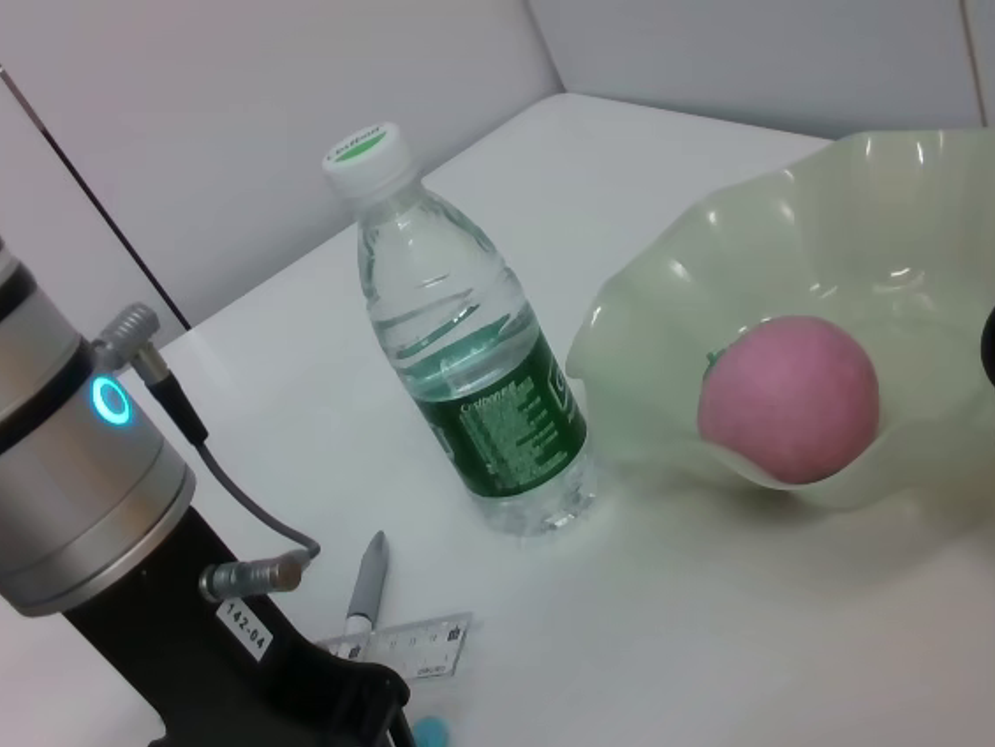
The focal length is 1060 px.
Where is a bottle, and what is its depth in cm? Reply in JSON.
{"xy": [467, 381], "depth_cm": 40.7}
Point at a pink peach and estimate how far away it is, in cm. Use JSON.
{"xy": [789, 399], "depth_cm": 37.7}
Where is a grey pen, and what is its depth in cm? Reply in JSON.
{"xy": [367, 584], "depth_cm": 46.4}
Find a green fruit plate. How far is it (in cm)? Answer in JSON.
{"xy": [909, 229], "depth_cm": 46.5}
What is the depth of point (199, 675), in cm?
29.6
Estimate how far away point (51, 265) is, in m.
0.785
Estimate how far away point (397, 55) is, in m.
0.821
